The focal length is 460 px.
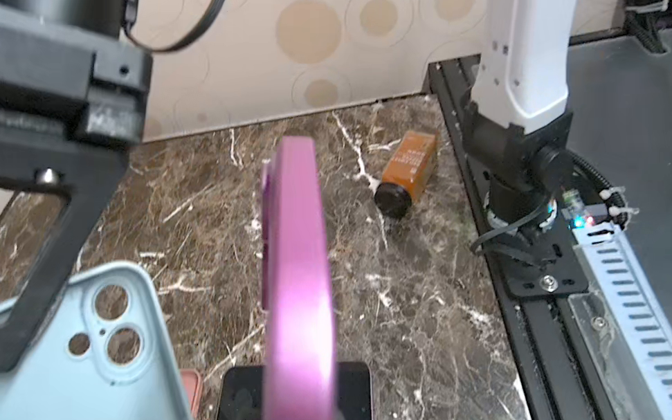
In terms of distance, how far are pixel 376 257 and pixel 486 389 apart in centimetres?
16.6

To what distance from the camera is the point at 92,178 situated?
6.05 inches

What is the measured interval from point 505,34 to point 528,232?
8.31 inches

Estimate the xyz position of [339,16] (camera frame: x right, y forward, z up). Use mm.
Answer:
(3, 700, 280)

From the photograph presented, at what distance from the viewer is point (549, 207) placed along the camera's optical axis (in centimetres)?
49.6

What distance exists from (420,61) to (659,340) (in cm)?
48.1

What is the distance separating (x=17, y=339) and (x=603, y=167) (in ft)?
1.920

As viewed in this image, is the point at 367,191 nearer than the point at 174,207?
Yes

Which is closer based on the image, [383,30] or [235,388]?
[235,388]

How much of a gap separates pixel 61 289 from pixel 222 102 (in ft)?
2.207

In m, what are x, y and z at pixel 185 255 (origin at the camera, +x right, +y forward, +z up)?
(-0.195, 0.587, -0.053)

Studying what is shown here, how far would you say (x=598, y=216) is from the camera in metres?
0.520

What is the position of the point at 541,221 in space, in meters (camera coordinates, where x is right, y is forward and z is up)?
(0.205, 0.500, -0.008)

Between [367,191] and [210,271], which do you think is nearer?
[210,271]

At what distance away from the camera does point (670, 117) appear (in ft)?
1.943

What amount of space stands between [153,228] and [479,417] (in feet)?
1.474

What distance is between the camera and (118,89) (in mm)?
142

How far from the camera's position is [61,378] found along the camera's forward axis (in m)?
0.165

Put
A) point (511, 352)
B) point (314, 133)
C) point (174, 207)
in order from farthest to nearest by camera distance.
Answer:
point (314, 133), point (174, 207), point (511, 352)

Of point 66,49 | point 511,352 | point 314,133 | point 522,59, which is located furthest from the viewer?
point 314,133

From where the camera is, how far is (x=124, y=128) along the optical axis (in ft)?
0.479

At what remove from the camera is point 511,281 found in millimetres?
481

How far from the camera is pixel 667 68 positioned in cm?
64.7
